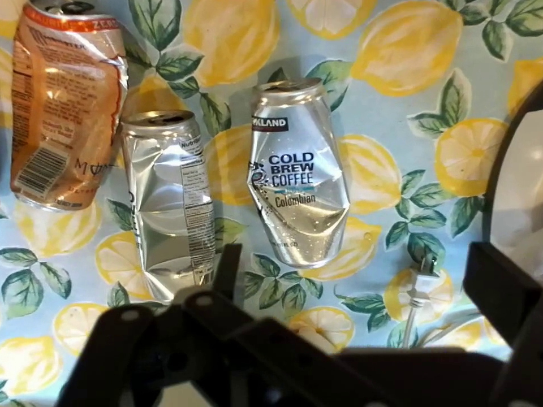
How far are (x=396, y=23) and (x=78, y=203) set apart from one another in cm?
28.0

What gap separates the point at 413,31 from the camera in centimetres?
32.3

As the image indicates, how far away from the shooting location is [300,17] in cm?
31.3

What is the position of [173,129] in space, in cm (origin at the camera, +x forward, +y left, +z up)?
(29.8, 7.0, 5.3)

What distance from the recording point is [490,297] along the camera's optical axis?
139 mm

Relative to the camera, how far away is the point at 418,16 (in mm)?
319

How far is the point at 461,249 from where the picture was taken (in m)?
0.412

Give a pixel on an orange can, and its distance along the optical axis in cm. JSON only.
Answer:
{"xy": [68, 107], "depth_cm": 31.2}

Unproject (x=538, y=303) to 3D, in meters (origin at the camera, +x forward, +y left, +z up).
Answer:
(0.112, -0.073, -0.027)

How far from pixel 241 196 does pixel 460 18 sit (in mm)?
228

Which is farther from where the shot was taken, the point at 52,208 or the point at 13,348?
the point at 13,348

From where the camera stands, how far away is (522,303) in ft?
0.404

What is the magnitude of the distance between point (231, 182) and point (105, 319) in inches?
10.37

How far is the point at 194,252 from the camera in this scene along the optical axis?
0.346 metres

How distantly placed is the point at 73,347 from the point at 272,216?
0.859ft

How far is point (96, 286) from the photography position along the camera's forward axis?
402 mm

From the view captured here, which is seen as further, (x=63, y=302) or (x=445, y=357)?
(x=63, y=302)

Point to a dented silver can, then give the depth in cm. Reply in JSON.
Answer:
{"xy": [300, 175], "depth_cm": 32.2}

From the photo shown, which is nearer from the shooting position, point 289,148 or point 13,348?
point 289,148
